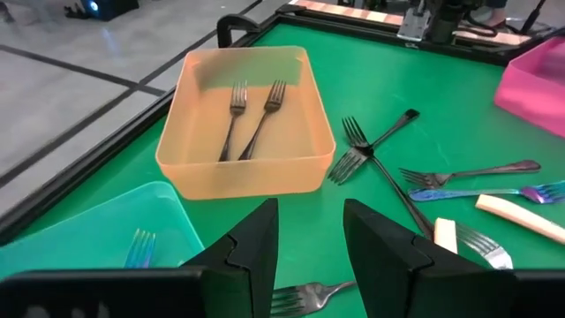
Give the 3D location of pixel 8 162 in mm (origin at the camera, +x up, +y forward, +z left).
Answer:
(-7, 1490, 1457)

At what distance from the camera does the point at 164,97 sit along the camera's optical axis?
44.8 cm

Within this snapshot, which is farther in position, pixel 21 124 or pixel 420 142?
pixel 21 124

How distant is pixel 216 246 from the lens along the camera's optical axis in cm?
6.9

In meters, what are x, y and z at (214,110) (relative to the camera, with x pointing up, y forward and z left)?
(0.080, 0.449, 0.112)

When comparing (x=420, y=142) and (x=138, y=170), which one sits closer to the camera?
(x=138, y=170)

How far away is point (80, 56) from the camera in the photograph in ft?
7.562

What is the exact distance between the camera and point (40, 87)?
78.12 inches

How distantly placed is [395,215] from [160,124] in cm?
35.0

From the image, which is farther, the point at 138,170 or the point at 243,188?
the point at 138,170

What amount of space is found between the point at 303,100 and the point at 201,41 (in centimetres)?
236.1

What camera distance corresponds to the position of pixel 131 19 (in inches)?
110.91

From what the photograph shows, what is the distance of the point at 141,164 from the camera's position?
14.66 inches

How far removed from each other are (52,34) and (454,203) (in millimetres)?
3448

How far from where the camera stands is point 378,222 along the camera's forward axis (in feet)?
0.272

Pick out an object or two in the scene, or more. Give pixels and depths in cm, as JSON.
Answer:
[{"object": "amber tray", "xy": [191, 151], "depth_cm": 38.7}]

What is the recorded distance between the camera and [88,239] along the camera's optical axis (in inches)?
10.08

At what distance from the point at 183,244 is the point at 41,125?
198.2 cm
